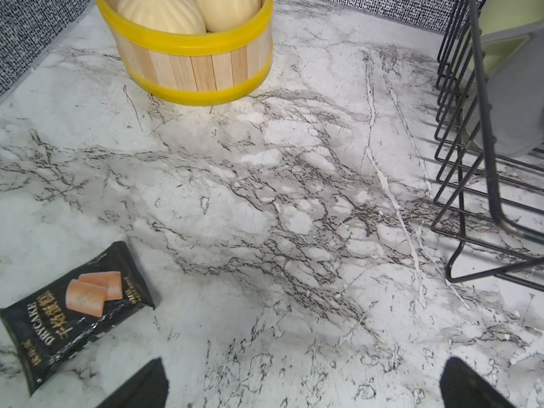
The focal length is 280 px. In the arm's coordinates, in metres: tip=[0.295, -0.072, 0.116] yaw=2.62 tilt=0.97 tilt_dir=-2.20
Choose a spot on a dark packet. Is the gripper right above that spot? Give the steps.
Dark packet: pixel (51, 328)
Going straight down, the gripper lands at: (273, 373)
Offset right in the image ≈ -0.135 m
Offset up in the image ≈ 0.022 m
Image right, in the arm's axes = (cos(yaw), sin(yaw)) = (cos(2.62), sin(2.62)) = (-0.867, 0.498)
Image up, in the arm's axes = (-sin(yaw), cos(yaw)) = (-0.498, -0.867)
Move = offset right × image right + offset up × image up = -0.135 × (-0.867, 0.498) + 0.022 × (-0.498, -0.867) = (0.106, -0.086) m
New position = tip + move = (0.295, -0.072) + (0.106, -0.086) = (0.401, -0.158) m
Length of the move = √(0.106² + (-0.086)²) = 0.136 m
Lined up (within 0.02 m)? 0.136 ≥ 0.02, so no
